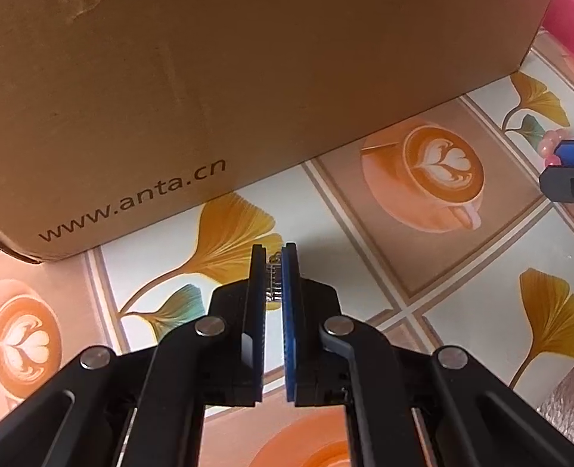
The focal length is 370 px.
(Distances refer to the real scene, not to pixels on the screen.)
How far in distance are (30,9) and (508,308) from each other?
0.175 metres

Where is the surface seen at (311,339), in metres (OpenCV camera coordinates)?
(0.006, 0.025, 0.084)

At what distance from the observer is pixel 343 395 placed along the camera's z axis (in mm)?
75

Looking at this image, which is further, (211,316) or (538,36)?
(538,36)

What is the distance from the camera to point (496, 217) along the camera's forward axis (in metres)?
0.145

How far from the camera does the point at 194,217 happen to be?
0.144m

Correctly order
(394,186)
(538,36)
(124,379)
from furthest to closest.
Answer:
(538,36)
(394,186)
(124,379)

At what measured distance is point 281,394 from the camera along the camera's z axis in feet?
0.379

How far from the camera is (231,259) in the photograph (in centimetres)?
13.7

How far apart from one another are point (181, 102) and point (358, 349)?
7.7 centimetres

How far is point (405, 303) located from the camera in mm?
129

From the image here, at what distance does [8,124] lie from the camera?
0.068 m

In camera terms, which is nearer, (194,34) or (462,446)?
(462,446)

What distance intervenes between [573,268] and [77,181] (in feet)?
0.666

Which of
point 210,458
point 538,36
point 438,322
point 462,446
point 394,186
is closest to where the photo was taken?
point 462,446

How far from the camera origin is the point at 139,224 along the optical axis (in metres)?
0.137

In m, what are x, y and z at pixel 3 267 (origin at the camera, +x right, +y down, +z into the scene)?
(-0.126, 0.022, 0.129)

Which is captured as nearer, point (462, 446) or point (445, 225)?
point (462, 446)

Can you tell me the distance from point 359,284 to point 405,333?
25mm

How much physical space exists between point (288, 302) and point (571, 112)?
22.1 centimetres

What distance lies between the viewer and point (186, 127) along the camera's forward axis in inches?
4.06

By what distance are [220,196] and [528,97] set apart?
0.635ft

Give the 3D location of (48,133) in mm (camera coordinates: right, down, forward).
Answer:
(-62, -23, 77)
